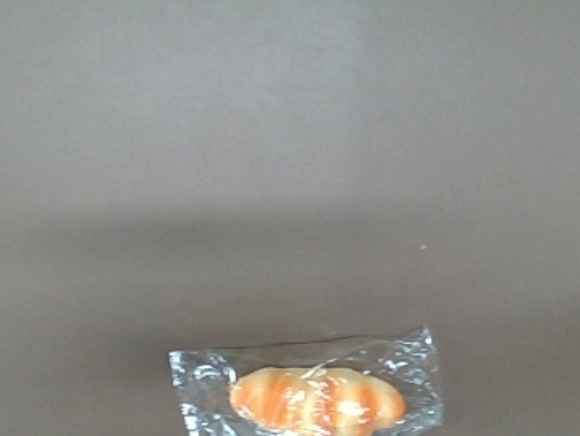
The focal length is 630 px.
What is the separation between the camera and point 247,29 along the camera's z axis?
45.7 cm

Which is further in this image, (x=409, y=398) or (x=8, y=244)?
(x=409, y=398)

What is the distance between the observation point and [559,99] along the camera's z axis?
48.4 cm

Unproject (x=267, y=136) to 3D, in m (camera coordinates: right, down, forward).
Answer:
(-0.018, -0.059, 0.468)

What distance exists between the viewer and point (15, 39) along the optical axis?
1.454 ft

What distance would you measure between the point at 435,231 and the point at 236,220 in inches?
5.91

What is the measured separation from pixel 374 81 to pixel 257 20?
9.3 cm

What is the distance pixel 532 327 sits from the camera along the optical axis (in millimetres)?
505

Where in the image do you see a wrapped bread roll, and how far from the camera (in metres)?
(312, 404), 0.461 metres

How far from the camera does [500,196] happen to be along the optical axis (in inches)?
19.26

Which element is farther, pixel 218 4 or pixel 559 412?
pixel 559 412

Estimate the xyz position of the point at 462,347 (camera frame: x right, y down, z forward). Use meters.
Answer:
(0.135, 0.103, 0.502)

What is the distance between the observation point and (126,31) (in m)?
0.450

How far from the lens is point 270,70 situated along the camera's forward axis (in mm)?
463

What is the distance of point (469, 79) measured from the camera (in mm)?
476

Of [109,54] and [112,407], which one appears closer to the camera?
[109,54]

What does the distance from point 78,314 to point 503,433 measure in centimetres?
35.7

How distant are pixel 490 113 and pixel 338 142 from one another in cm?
11.1
